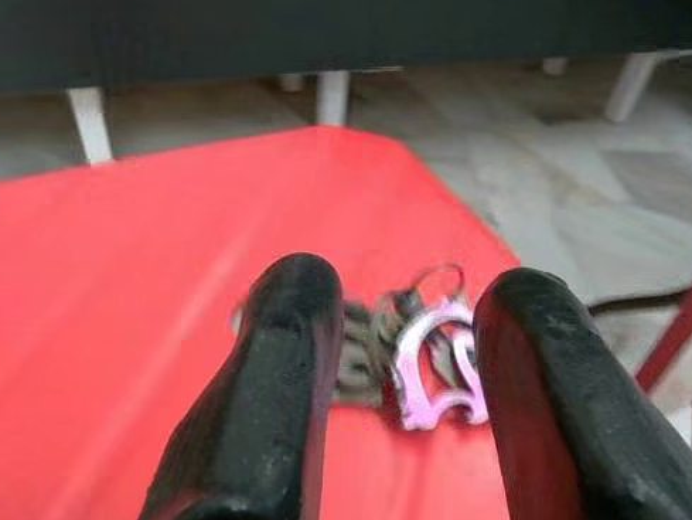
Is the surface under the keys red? Yes, the keys are resting on a red surface.
Range to the spot at (406, 3), in inches? 34.7 in
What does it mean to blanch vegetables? Boil them briefly, then cool them in ice water.
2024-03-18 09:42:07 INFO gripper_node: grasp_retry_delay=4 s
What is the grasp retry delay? 4 s
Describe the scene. A bunch of keys with a pink piece attached lies on a red surface, seen between two black gripper fingers. Behind it are a pale tiled floor, some light-coloured legs and a dark panel across the top. The picture is rather blurry.
Tell me how far into the scene the keys seen at (423, 356) sits, measured from the camera. Report lengths in inches. 9.3 in
Could you tell me how far apart the spot at (297, 204) and the keys seen at (423, 356) really are, in inches? 4.6 in
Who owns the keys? Can't tell from the photo.
